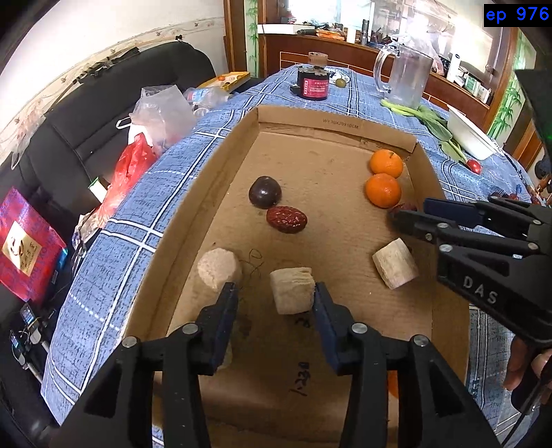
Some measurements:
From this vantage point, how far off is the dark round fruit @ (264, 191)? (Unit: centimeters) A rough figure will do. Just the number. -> 16
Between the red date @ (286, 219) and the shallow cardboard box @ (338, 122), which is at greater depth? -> shallow cardboard box
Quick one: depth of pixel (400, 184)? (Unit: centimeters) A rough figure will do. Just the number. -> 20
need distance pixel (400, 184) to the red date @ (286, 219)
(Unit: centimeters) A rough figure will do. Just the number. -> 15
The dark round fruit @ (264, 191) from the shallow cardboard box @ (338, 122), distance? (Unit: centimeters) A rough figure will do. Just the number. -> 14
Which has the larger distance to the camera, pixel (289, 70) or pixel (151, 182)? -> pixel (289, 70)
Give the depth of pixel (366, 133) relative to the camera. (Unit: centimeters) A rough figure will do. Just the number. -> 21
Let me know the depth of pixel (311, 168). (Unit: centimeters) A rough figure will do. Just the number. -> 21
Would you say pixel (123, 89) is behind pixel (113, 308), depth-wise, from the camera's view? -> Yes.
